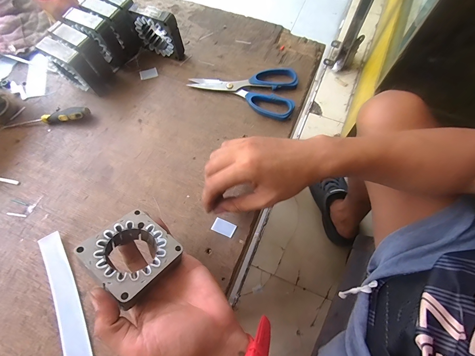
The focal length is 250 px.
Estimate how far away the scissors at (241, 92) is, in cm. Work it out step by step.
Opposite edges: (187, 85), (297, 85)
Actual span across the line of sight ≈ 18.0 cm
Span in the image = 297 - 187 = 110 px
Distance from the camera = focal length · actual span / span in the image = 250 · 18.0 / 110 = 40.9 cm
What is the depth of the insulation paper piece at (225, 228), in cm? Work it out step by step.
Opposite edges: (213, 222), (234, 232)
Actual span across the line of sight ≈ 3.2 cm
Span in the image = √((234 - 213)² + (232 - 222)²) = 23 px
Distance from the camera = focal length · actual span / span in the image = 250 · 3.2 / 23 = 34.8 cm
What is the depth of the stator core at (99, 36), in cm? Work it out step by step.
Opposite edges: (70, 9), (126, 60)
Actual span across the line of sight ≈ 12.6 cm
Span in the image = √((126 - 70)² + (60 - 9)²) = 76 px
Distance from the camera = focal length · actual span / span in the image = 250 · 12.6 / 76 = 41.4 cm
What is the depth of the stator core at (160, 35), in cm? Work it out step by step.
Opposite edges: (132, 5), (183, 59)
Actual span across the line of sight ≈ 12.2 cm
Span in the image = √((183 - 132)² + (59 - 5)²) = 74 px
Distance from the camera = focal length · actual span / span in the image = 250 · 12.2 / 74 = 41.2 cm
